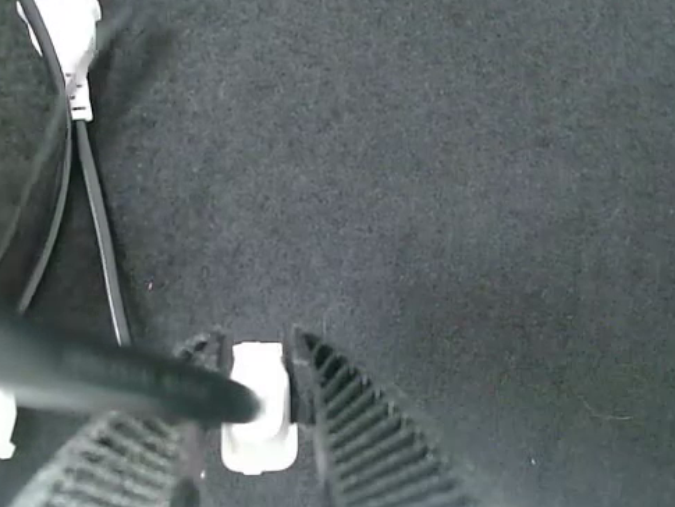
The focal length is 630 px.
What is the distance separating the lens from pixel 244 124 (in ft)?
0.671

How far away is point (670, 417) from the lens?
0.656ft

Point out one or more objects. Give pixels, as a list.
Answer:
- black cord (34, 355)
- held plug (258, 414)

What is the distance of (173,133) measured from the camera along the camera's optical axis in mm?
202

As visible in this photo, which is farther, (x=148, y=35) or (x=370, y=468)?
(x=148, y=35)

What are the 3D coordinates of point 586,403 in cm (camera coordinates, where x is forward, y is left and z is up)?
(19.9, -7.6, -4.6)

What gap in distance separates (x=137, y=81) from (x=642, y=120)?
0.165 metres

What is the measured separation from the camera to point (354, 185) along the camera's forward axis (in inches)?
8.04

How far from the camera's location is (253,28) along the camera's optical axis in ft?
0.685

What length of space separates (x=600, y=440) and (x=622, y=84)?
0.114m

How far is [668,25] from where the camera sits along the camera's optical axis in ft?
0.715

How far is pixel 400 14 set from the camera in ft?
0.698

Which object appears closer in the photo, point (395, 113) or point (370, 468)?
point (370, 468)

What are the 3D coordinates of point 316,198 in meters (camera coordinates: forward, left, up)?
(0.203, 0.007, 0.018)

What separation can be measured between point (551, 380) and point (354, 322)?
6.3 centimetres

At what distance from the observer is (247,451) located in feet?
0.388

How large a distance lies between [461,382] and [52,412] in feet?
0.414
